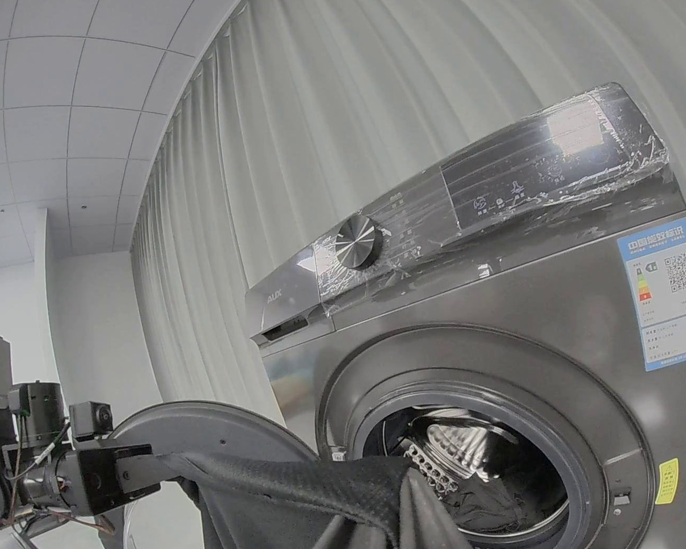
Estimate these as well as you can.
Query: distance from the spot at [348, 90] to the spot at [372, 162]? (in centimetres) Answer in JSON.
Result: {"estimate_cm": 31.3}
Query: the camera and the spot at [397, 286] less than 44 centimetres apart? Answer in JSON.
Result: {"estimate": true}
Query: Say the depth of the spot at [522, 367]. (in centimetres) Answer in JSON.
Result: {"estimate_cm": 20.6}
